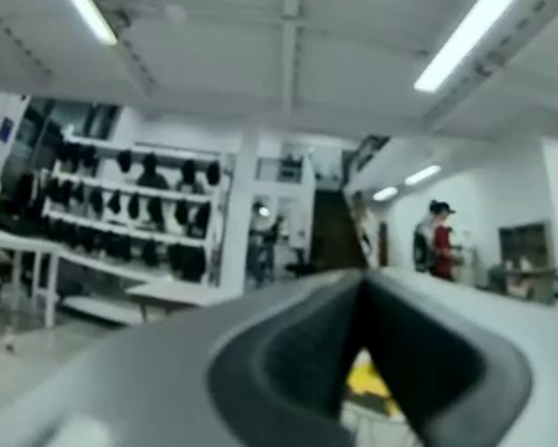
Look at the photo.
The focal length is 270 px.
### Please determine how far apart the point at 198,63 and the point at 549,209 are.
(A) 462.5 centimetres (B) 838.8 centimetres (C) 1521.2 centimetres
(A)

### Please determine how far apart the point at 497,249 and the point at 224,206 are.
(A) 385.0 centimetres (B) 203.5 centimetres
(A)

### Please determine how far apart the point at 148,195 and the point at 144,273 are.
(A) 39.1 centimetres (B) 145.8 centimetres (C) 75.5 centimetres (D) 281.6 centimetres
(C)

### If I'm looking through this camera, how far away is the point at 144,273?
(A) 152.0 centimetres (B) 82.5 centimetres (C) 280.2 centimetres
(C)

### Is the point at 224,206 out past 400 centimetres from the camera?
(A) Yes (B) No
(B)

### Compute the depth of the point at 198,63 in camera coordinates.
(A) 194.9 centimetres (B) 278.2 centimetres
(B)

